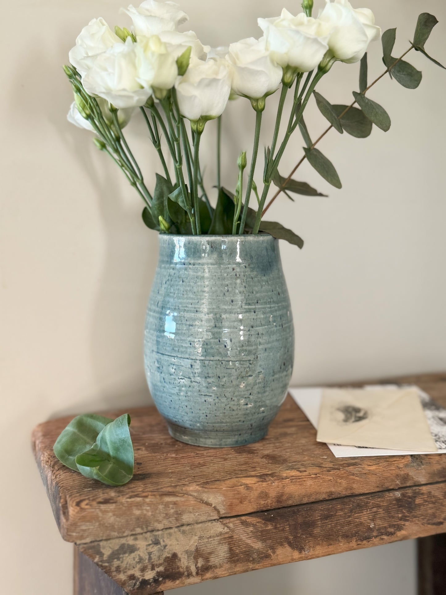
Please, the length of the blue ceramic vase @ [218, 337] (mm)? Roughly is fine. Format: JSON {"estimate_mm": 188}
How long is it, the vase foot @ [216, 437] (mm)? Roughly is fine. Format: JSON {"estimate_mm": 88}
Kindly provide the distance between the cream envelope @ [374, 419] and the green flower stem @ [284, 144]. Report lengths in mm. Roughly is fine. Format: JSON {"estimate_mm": 304}
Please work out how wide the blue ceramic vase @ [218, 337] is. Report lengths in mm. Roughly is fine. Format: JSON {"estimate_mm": 132}
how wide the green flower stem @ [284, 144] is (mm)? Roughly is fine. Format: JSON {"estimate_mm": 4}
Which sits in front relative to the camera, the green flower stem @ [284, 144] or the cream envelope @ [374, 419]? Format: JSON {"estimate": "green flower stem"}
